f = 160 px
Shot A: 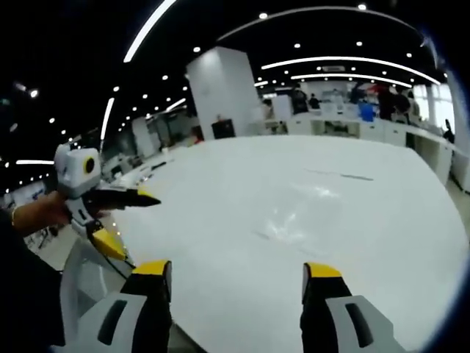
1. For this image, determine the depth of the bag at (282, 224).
Around 32.7 cm.
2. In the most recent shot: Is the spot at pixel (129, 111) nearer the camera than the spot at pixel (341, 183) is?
No
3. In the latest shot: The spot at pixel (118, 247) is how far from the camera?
Around 12.5 cm.
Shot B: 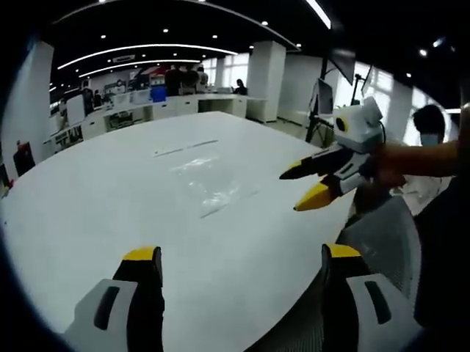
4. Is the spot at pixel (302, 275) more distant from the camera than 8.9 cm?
Yes
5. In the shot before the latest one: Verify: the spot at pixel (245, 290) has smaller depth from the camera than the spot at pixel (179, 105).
Yes
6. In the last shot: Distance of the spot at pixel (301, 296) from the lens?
Its depth is about 18.1 cm.
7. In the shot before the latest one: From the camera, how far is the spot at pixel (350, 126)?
307.9 cm or so.
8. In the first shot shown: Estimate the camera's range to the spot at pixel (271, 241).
29.3 cm from the camera.
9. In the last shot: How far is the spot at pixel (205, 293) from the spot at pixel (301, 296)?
About 15.2 cm, straight-line.
